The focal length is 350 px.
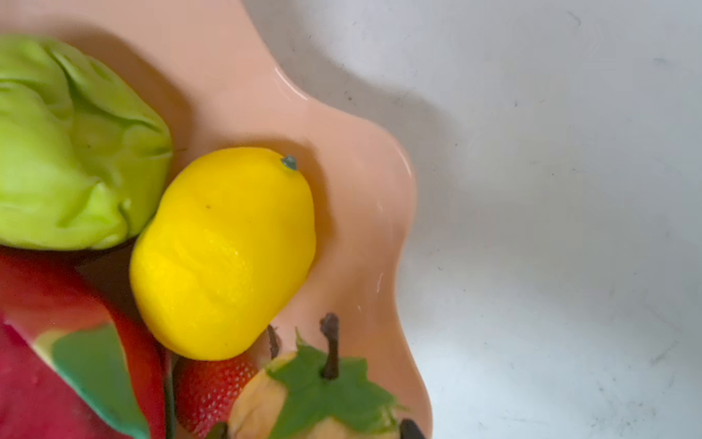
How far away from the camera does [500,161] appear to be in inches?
8.37

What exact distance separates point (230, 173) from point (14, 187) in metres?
0.059

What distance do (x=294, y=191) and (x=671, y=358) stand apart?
27.2 cm

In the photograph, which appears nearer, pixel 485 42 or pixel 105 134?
pixel 105 134

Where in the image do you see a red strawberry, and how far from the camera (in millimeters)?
[216, 387], 133 millimeters

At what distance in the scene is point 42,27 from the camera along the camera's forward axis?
115 millimetres

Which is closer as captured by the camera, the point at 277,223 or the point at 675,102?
the point at 277,223

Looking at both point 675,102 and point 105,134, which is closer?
point 105,134

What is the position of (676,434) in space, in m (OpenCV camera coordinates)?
(0.213, 0.134, 0.246)

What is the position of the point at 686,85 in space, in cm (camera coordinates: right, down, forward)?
(20.4, -7.6, 24.2)

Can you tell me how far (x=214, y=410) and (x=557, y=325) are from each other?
0.202m

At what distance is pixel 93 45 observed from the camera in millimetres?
123

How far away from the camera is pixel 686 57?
0.242m

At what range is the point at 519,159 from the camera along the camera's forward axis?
215 mm

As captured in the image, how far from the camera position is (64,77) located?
0.099 metres

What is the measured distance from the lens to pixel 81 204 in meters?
0.095

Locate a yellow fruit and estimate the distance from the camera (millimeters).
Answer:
(226,253), 111 millimeters

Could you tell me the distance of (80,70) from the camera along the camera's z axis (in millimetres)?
102

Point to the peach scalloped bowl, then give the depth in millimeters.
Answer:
(182, 23), 126 millimeters

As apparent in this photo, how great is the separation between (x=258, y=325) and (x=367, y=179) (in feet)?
0.219
